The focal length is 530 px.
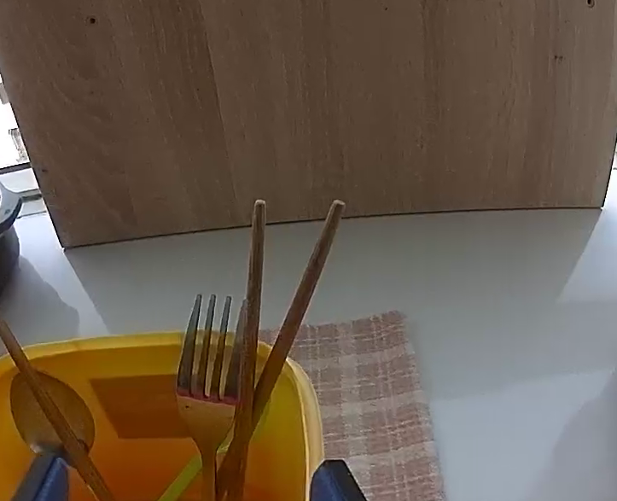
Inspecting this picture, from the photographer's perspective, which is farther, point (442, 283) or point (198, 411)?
point (442, 283)

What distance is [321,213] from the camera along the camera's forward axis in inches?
18.84

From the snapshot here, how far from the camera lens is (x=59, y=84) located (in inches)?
14.95

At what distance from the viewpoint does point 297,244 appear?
1.502ft

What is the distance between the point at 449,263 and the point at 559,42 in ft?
0.737

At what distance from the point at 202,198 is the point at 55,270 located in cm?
15.4

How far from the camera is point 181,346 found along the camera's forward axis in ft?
0.658

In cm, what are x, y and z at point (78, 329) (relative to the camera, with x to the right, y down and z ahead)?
(-18.4, 6.2, 38.9)

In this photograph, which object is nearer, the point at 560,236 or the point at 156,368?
the point at 156,368

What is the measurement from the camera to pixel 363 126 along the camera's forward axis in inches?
17.11

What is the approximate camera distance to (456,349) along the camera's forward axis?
0.368m

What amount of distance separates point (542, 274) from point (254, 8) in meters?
0.315

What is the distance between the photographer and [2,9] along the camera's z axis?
1.096 feet

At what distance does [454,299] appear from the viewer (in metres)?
0.406

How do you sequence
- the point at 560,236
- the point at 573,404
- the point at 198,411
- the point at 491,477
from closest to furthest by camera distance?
the point at 198,411
the point at 491,477
the point at 573,404
the point at 560,236

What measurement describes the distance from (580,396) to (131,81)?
1.356ft

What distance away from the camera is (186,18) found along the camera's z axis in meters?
0.367

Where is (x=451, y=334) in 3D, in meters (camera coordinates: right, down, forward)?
(0.108, 0.059, 0.380)

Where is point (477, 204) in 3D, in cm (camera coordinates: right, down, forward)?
(16.3, -4.7, 48.6)

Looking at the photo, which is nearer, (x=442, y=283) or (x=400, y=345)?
(x=400, y=345)

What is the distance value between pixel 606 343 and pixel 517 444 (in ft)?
0.425

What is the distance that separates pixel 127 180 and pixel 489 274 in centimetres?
32.0

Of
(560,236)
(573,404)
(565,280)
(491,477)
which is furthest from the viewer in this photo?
(560,236)
